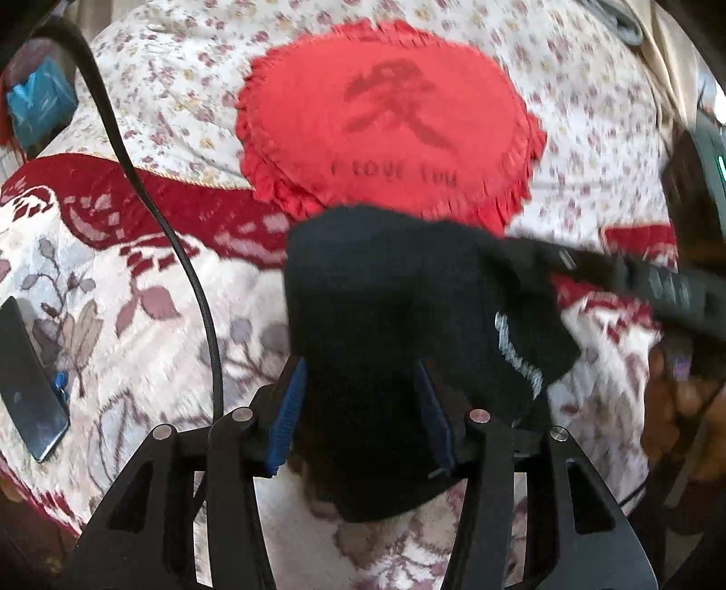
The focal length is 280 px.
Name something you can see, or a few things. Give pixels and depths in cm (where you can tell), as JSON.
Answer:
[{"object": "red frilled heart cushion", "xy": [390, 123], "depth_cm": 24.6}, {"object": "black cable", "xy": [150, 200]}, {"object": "black pants", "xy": [399, 309], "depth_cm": 15.8}, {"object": "phone", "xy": [27, 386]}]

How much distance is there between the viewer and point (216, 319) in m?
0.189

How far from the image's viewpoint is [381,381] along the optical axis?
138 mm

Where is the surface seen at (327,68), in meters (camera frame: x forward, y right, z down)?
(0.241, -0.036, -0.262)

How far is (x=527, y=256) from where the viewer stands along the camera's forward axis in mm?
133

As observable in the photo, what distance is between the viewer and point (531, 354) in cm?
16.1

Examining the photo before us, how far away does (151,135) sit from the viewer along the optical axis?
0.318 m

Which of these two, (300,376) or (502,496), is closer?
(502,496)

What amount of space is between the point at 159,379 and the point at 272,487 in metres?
0.110

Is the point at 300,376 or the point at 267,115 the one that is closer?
the point at 300,376

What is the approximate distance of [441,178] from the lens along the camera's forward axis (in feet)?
0.870

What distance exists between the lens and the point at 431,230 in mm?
188

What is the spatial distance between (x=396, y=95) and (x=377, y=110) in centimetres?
3.1

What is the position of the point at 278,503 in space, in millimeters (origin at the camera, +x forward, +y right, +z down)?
(129, -49, 124)

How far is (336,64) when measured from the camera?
24.0cm

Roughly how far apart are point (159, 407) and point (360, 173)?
26.8cm

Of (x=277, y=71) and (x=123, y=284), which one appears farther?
(x=277, y=71)

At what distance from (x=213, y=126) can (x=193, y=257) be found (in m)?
0.249
